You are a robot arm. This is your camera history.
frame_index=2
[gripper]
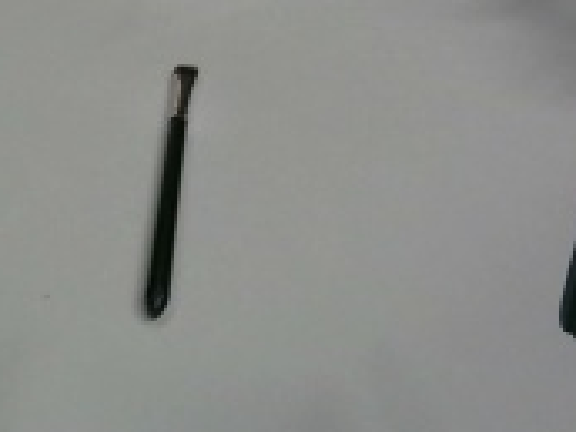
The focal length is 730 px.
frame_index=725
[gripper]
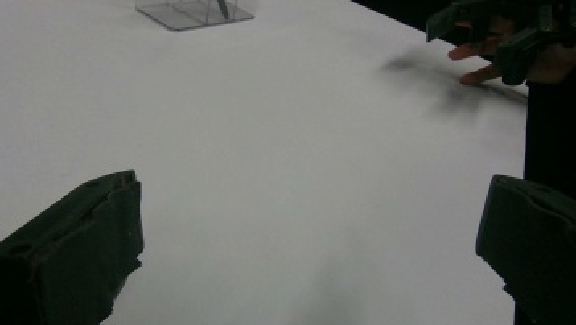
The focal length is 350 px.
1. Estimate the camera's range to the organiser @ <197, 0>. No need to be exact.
33 centimeters
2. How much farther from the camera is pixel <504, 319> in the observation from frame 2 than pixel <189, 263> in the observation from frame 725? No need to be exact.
10 centimeters
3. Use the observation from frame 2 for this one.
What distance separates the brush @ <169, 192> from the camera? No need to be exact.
25 centimeters
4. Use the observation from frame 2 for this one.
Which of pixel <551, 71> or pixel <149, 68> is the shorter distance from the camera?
Pixel <149, 68>
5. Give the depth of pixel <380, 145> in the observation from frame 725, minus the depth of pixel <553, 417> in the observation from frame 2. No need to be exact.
5 centimeters
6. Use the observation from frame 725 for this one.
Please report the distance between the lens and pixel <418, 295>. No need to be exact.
17 centimeters
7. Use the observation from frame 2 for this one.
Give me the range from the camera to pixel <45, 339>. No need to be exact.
19 centimeters
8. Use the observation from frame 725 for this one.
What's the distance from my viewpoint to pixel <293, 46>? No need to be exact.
38 centimeters
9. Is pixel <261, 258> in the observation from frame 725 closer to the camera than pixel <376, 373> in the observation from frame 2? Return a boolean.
True
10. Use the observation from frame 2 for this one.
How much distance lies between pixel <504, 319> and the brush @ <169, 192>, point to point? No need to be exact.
11 centimeters
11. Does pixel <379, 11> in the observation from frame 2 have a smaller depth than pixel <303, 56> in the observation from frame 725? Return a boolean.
False
